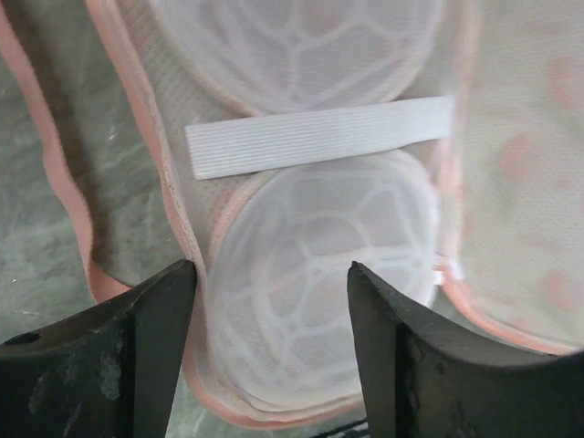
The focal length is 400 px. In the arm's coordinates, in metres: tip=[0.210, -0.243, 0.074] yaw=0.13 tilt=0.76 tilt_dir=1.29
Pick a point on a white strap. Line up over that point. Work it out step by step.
White strap: pixel (248, 145)
Going straight down, the gripper lands at: (247, 245)
Error right in the picture ≈ 0.000 m
Error up in the picture ≈ 0.044 m
Picture right, in the arm's axes = (cos(yaw), sin(yaw)) = (cos(0.13), sin(0.13)) = (0.992, 0.130)
Picture up, in the arm's axes = (-sin(yaw), cos(yaw)) = (-0.130, 0.992)
Move = error right × picture right + error up × picture up = 0.000 × (0.992, 0.130) + 0.044 × (-0.130, 0.992) = (-0.006, 0.044) m
New position = tip + move = (0.210, -0.243) + (-0.006, 0.044) = (0.204, -0.199) m
Length of the move = √((-0.006)² + 0.044²) = 0.044 m
Lined up before moving (within 0.02 m)? 0.044 ≥ 0.02, so no
